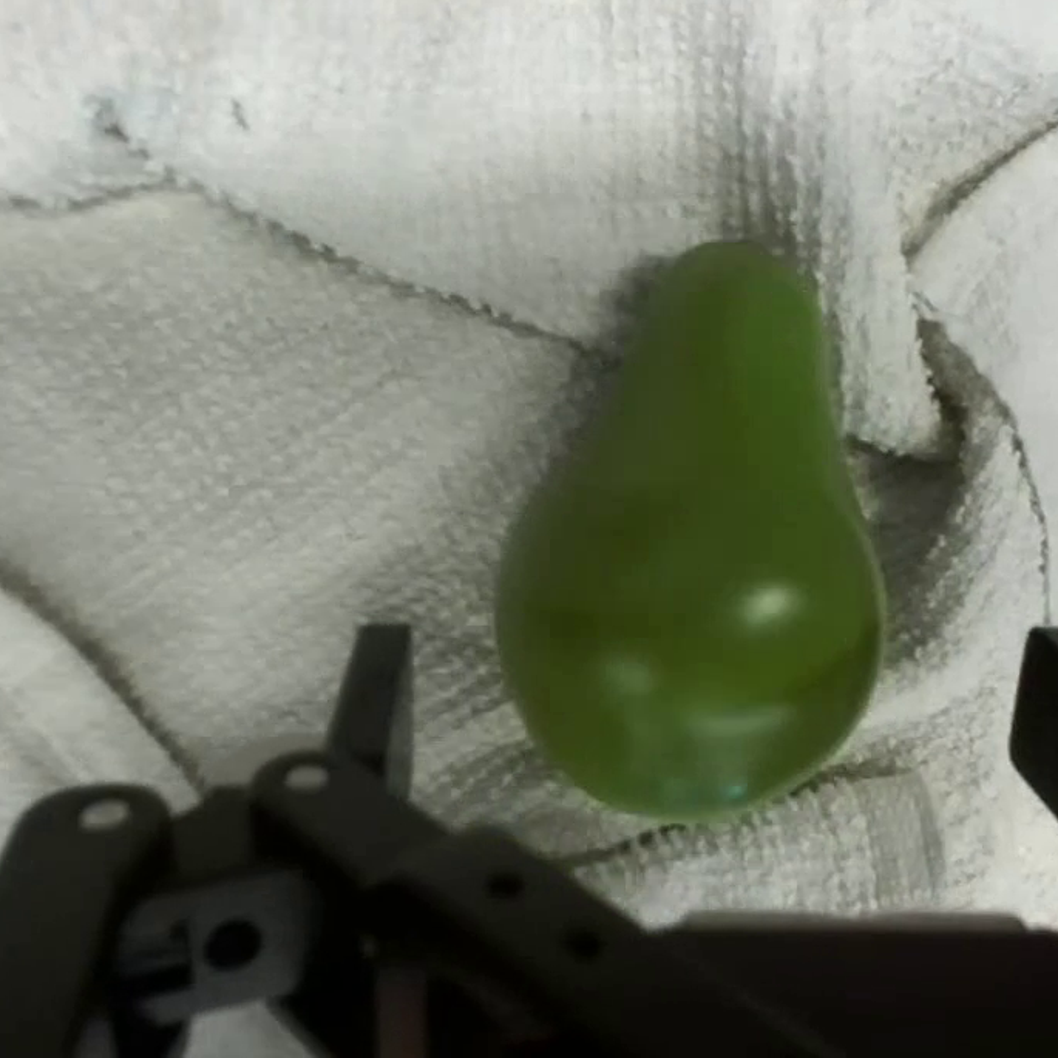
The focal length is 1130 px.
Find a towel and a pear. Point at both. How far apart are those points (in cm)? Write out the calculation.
Towel: at (130, 346), depth ≈ 19.1 cm
Pear: at (694, 564), depth ≈ 15.6 cm
Difference across the image ≈ 9.6 cm
Depth difference = 19.1 - 15.6 = 3.5 cm
Total distance = sqrt(difference across the image^2 + depth difference^2) = sqrt(9.6^2 + 3.5^2) = 10.2 cm
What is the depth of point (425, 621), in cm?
21.3
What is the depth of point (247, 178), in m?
0.176
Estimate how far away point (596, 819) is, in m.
0.220
